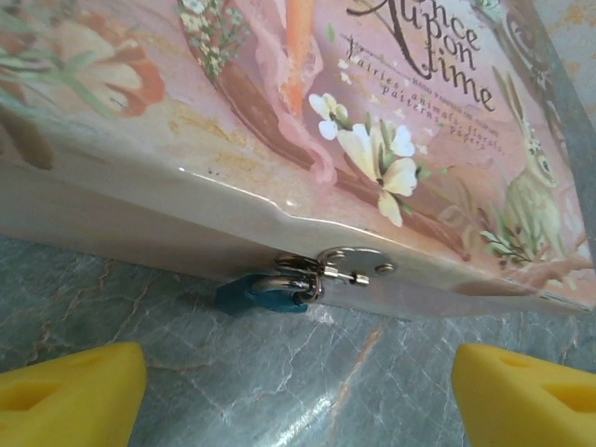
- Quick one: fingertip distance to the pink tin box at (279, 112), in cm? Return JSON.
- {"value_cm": 6.1}
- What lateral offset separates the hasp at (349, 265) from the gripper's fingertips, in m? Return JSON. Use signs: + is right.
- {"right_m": 0.013}
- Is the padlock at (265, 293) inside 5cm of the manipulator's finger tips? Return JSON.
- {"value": true}
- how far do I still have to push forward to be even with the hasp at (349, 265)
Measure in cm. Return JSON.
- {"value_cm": 1.0}
